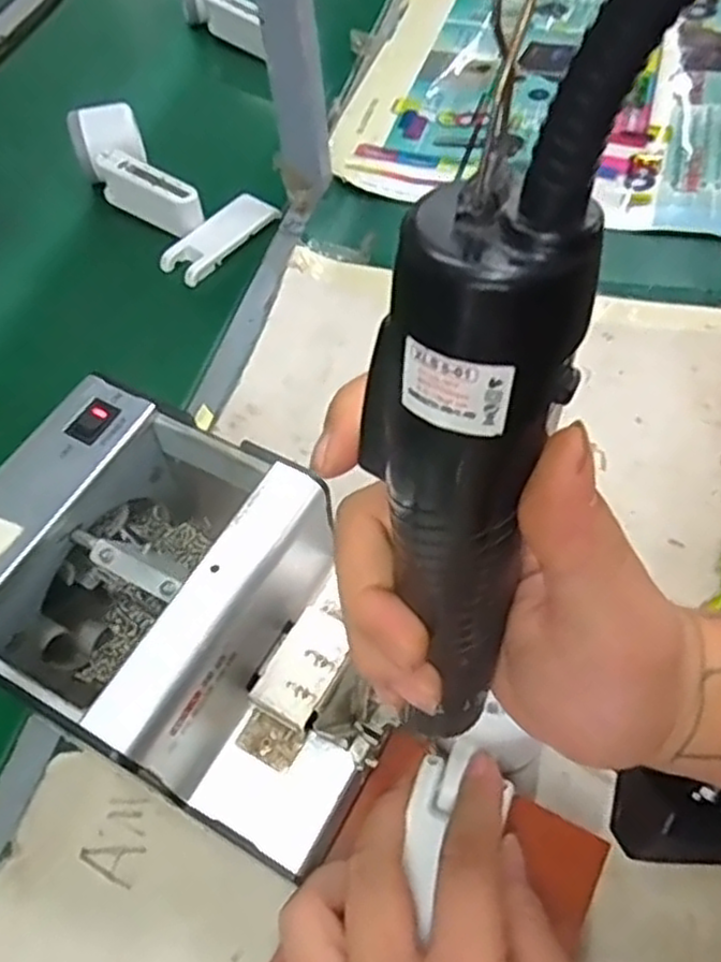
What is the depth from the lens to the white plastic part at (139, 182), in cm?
65.2
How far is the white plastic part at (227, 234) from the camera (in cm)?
62.6
